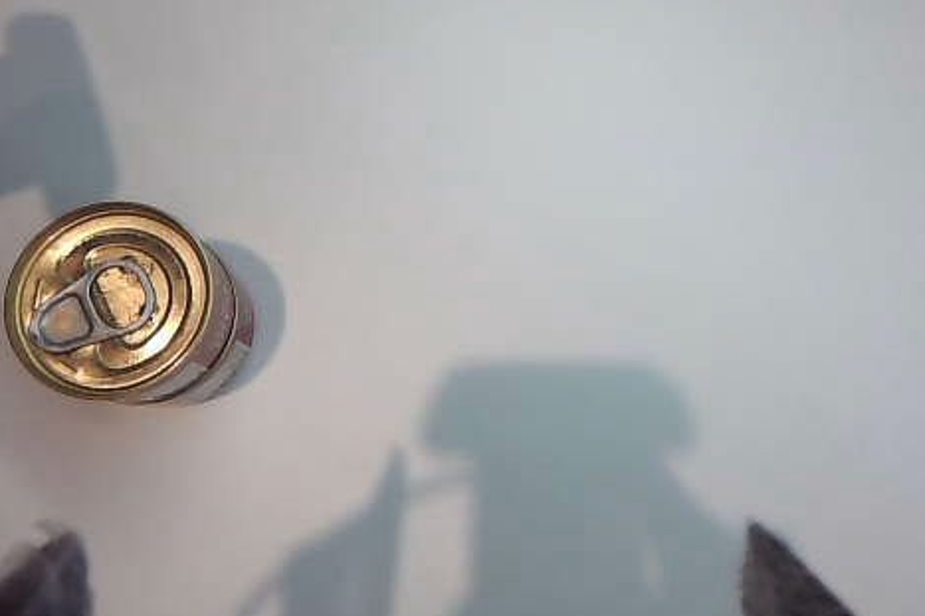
<question>how wide the gold lid is? Use cm.</question>
<answer>5.3</answer>
<question>How far does the gold lid lie from the point of view of this shot? Use cm.</question>
<answer>24.9</answer>
